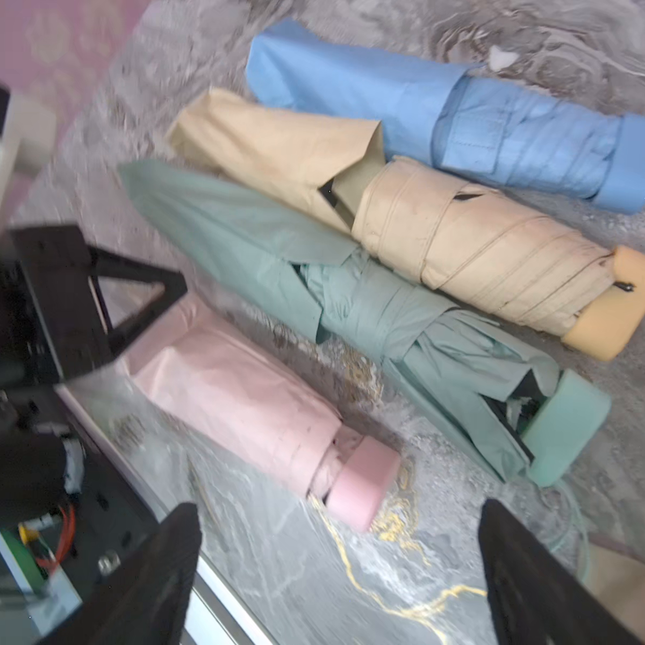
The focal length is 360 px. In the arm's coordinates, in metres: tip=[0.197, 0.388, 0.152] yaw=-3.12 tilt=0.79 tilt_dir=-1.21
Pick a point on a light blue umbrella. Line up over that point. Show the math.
Light blue umbrella: at (484, 128)
Spot straight below the gripper: (402, 471)
Error right in the image: about 0.060 m
Error up in the image: about 0.178 m
Image right, in the arm's axes = (cos(yaw), sin(yaw)) = (cos(-3.12), sin(-3.12)) = (-1.000, -0.022)
Image up, in the arm's axes = (-sin(yaw), cos(yaw)) = (0.022, -1.000)
Move = error right * image right + error up * image up = 0.060 * (-1.000, -0.022) + 0.178 * (0.022, -1.000) = (-0.056, -0.179) m
Target = tip + move = (0.197, 0.388) + (-0.056, -0.179) = (0.141, 0.209) m
Length of the move = sqrt((-0.056)^2 + (-0.179)^2) = 0.188 m
Lined up already (within 0.02 m)? 0.188 >= 0.02, so no
